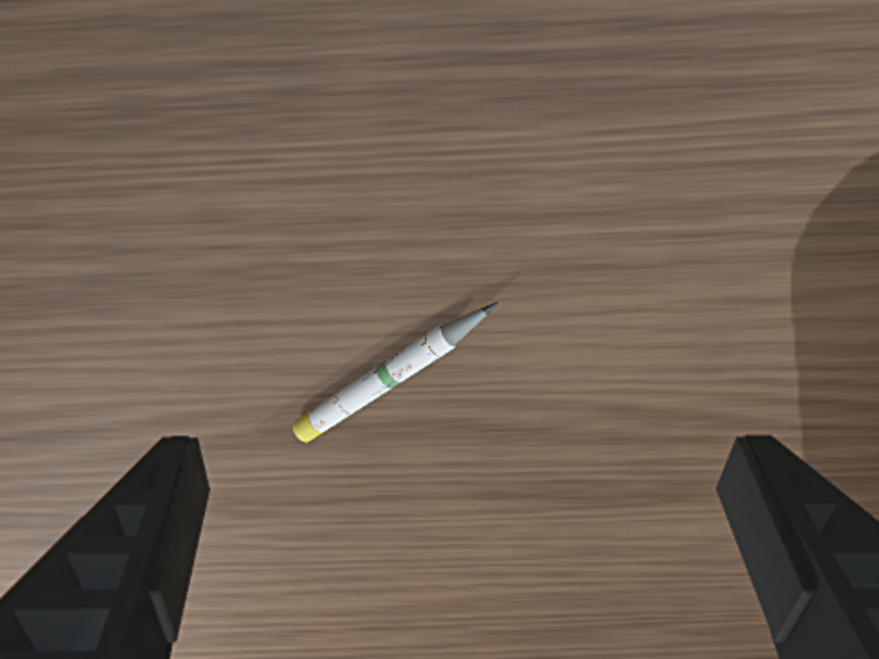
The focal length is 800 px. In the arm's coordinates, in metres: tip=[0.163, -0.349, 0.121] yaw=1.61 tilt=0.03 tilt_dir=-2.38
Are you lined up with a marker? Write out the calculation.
Marker: pixel (387, 374)
Spot straight below the gripper: (436, 40)
Offset right in the image ≈ -0.017 m
Offset up in the image ≈ -0.136 m
Image right, in the arm's axes = (cos(yaw), sin(yaw)) = (cos(1.61), sin(1.61)) = (-0.039, 0.999)
Image up, in the arm's axes = (-sin(yaw), cos(yaw)) = (-0.999, -0.039)
Move = offset right · image right + offset up · image up = -0.017 · (-0.039, 0.999) + (-0.136) · (-0.999, -0.039) = (0.137, -0.012) m
New position = tip + move = (0.163, -0.349) + (0.137, -0.012) = (0.300, -0.361) m
Distance to move = √(0.137² + (-0.012)²) = 0.138 m
Lined up (within 0.02 m)? 0.138 ≥ 0.02, so no
